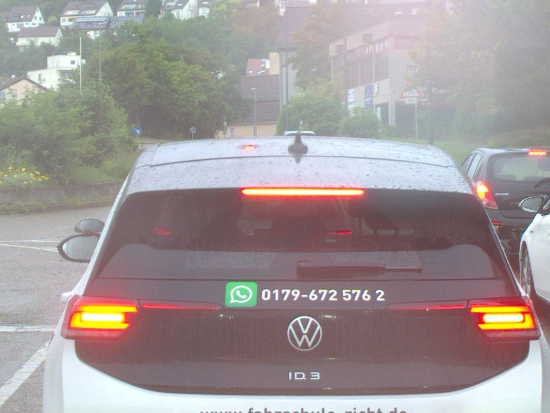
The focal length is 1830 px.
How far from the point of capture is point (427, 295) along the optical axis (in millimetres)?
5951

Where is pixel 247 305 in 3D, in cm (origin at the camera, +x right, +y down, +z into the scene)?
(-9, 31, 582)

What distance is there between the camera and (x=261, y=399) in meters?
5.81

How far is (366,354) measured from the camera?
579 cm

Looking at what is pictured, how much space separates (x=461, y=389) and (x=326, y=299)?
51 cm

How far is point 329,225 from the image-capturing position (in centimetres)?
583

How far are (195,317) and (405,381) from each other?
2.26 feet

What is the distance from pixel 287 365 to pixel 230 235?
17.6 inches

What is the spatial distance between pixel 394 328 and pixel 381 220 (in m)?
0.34

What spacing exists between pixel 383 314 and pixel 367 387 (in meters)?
0.24

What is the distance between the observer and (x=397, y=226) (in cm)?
586

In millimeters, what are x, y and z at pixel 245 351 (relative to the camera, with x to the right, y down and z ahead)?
(-92, 454, 5801)

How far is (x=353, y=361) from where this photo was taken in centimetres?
577

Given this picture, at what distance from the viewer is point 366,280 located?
18.9 ft

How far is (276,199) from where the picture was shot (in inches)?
232

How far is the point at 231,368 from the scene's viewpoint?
5.77m

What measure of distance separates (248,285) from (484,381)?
816 mm

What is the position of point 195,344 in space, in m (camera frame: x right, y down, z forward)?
(-0.25, 0.43, 5.80)
